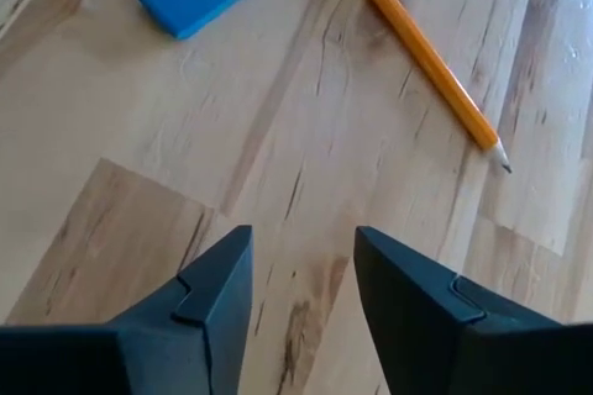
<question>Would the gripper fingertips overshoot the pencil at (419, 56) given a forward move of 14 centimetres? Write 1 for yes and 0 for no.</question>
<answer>1</answer>
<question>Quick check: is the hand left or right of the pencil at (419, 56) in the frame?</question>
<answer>left</answer>
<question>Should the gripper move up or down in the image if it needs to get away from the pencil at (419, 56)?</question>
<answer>down</answer>
